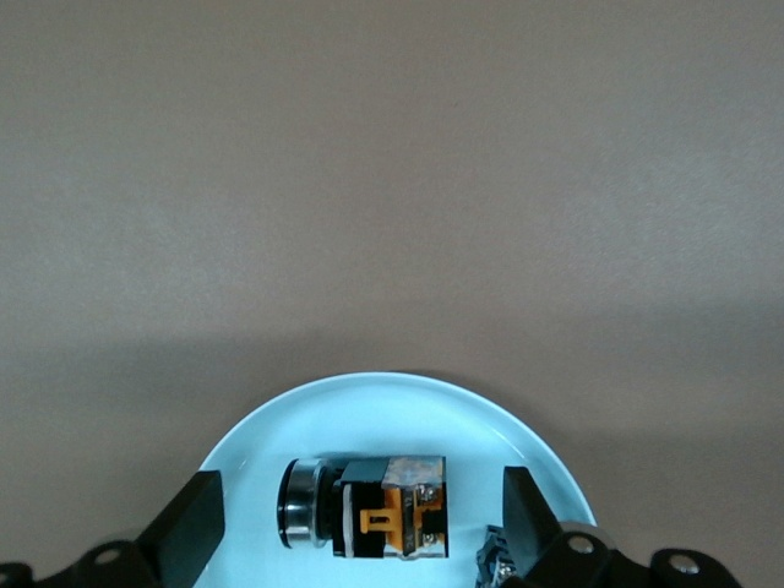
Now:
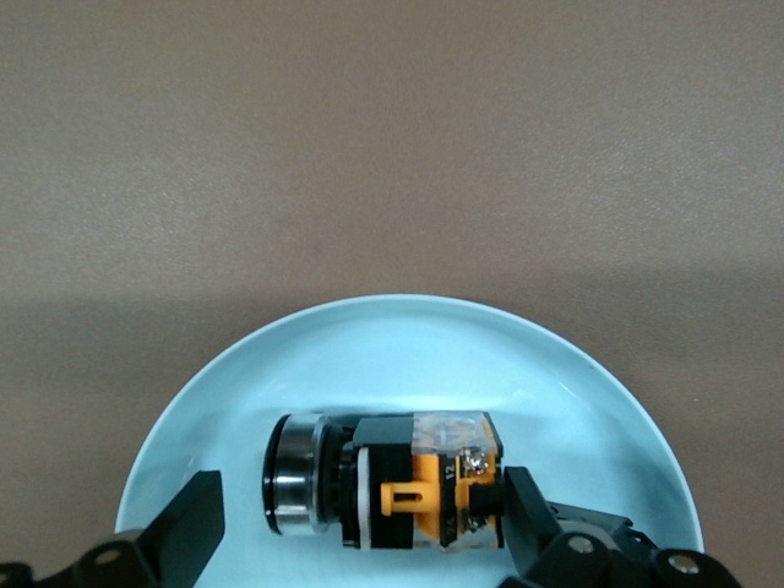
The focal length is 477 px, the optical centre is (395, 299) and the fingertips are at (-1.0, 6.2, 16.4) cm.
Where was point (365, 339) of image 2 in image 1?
[355, 403]
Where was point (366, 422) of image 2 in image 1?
[353, 464]
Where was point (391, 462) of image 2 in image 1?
[367, 494]
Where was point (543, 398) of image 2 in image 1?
[486, 445]
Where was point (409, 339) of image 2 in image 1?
[387, 402]
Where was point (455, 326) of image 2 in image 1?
[420, 393]
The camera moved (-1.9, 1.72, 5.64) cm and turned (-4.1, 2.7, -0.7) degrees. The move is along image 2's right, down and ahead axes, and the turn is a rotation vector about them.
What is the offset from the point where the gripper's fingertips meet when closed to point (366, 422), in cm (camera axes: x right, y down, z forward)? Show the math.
In image 1: (353, 464)
Lens distortion: small
Without the rotation = (353, 464) rotated by (4.1, -2.7, 0.7) degrees = (330, 427)
Shift in x = 330 − 366 = -36 px
Pixels from centre = 330 − 395 = -65 px
Depth = (focal length × move right − pixels from centre × move ahead) / shift = (477 × (-1.9) − (-65) × 5.64) / (-36) = (-906.3 − (-366.6)) / (-36) = -539.7 / (-36) = 15.0 cm
Right of the camera = (x − centre x) × depth / focal length = (366 − 395) × 15.0 / 477 = -0.9 cm
Down from the camera = (y − centre y) × depth / focal length = (422 − 299) × 15.0 / 477 = 3.9 cm
From the fingertips = (right, down, depth) − fingertips = (-0.9, 3.9, 15.0) − (-1.0, 6.2, 16.4) = (0.1, -2.3, -1.4) cm
Would the fingertips close on that exact spot? no
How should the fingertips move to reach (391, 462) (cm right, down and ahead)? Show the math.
In image 1: (367, 494)
Lens distortion: small
Without the rotation = (367, 494) rotated by (4.1, -2.7, 0.7) degrees = (343, 455)
Shift in x = 343 − 391 = -48 px
Pixels from centre = 343 − 395 = -52 px
Depth = (focal length × move right − pixels from centre × move ahead) / shift = (477 × (-1.9) − (-52) × 5.64) / (-48) = (-906.3 − (-293.28)) / (-48) = -613.02 / (-48) = 12.8 cm
Right of the camera = (x − centre x) × depth / focal length = (391 − 395) × 12.8 / 477 = -0.1 cm
Down from the camera = (y − centre y) × depth / focal length = (462 − 299) × 12.8 / 477 = 4.4 cm
From the fingertips = (right, down, depth) − fingertips = (-0.1, 4.4, 12.8) − (-1.0, 6.2, 16.4) = (0.9, -1.8, -3.6) cm
Would the fingertips close on that exact spot? no
